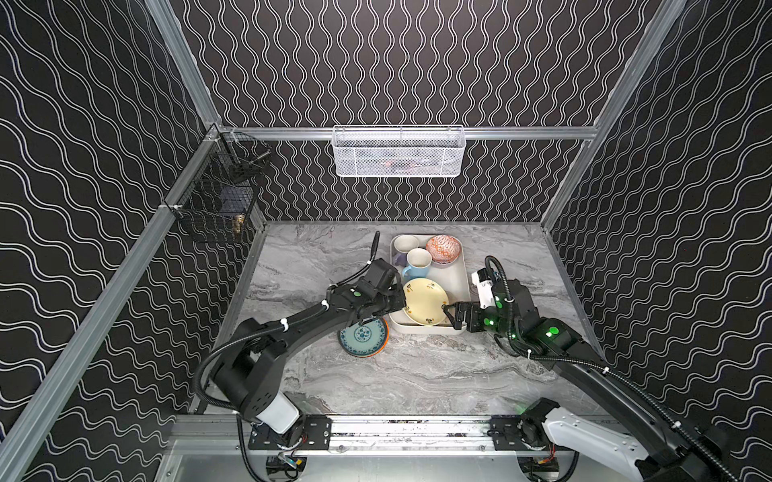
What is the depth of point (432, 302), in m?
0.920
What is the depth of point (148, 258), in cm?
63.9
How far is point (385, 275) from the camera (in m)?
0.676
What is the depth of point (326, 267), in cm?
109.0
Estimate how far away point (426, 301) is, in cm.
90.6
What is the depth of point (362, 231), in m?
1.199
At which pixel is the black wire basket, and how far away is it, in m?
(216, 201), 0.948 m
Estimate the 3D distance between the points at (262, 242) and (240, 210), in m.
0.335
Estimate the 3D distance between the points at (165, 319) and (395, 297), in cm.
57.4
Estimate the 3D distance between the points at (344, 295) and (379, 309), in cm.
13.4
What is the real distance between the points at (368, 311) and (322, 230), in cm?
63.4
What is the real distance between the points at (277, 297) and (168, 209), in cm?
40.9
